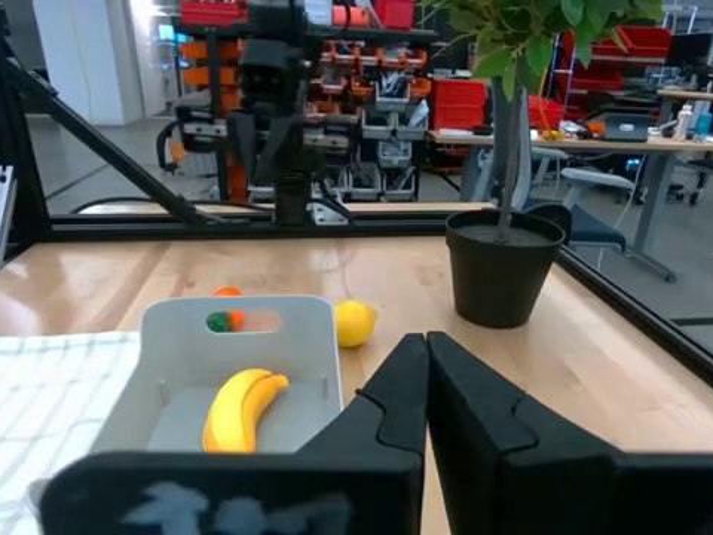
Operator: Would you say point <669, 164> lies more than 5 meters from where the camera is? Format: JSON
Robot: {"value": false}
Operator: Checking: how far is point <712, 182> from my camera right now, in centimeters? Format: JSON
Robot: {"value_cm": 511.4}
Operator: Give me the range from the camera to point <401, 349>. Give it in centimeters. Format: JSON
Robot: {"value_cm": 9.4}
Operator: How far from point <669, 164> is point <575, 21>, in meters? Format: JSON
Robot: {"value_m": 3.058}
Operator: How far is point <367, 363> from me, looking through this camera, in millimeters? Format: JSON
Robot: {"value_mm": 428}
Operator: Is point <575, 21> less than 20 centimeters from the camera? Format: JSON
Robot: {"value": false}
